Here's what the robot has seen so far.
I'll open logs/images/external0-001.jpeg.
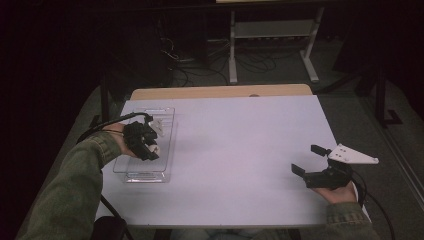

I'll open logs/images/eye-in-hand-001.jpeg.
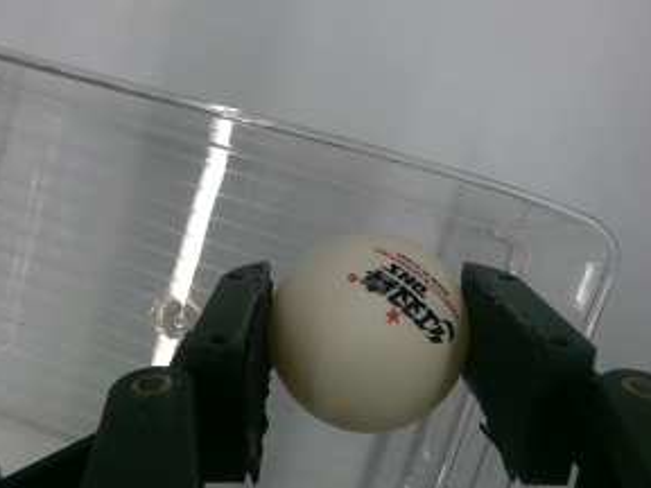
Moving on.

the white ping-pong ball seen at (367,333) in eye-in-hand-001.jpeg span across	1.3 inches
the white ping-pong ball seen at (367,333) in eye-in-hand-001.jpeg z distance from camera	2.8 inches
